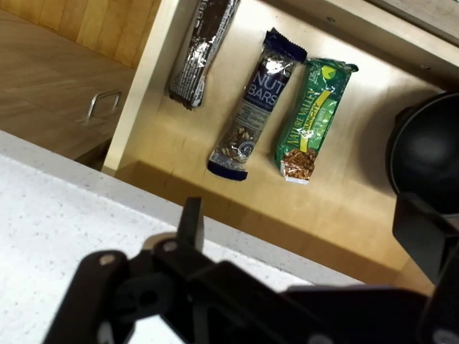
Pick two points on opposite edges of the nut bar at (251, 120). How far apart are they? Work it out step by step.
True span: about 15.6 cm
Opposite edges: (225, 178), (288, 40)
Span in pixels = sqrt((288 - 225)^2 + (178 - 40)^2) = 152 px
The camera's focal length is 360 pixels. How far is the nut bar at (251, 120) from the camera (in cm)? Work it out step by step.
Depth = focal length * true span / span in pixels = 360 * 15.6 / 152 = 36.9 cm
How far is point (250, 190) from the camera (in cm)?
40.8
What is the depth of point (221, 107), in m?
0.388
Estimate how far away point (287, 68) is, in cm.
35.8
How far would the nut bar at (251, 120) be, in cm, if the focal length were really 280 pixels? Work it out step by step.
Depth = focal length * true span / span in pixels = 280 * 15.6 / 152 = 28.7 cm
